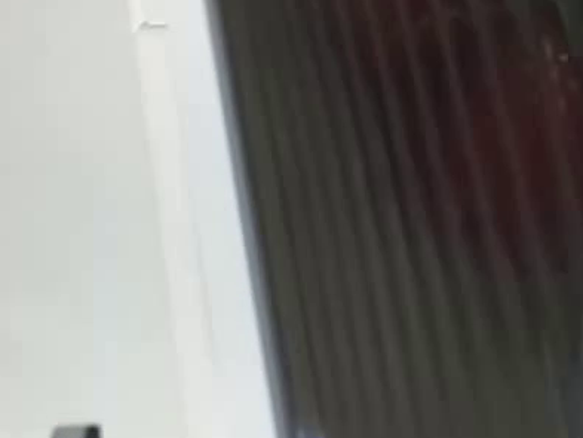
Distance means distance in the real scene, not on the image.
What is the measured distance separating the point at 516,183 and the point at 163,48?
0.435 ft

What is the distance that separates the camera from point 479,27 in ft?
0.870

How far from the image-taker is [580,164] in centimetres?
23.9

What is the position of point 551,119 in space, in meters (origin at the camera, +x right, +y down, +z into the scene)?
(0.056, -0.021, 0.247)

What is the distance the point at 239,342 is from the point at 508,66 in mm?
97

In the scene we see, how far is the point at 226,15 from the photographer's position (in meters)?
0.324

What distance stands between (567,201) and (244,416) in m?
0.100

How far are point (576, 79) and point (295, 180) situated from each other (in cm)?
7.8

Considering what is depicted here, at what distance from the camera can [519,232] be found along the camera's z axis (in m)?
0.245

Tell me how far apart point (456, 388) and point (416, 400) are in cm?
1.1

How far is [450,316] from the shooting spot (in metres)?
0.250

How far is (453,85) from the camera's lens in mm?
266

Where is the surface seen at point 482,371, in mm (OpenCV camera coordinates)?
(42, 34, 242)

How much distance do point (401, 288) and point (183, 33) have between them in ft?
0.386

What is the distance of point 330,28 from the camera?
29.6 cm

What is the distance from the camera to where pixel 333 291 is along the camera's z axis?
274mm

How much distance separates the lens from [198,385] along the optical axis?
0.968 ft

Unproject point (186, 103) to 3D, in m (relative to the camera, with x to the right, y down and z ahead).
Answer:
(-0.031, -0.034, 0.325)
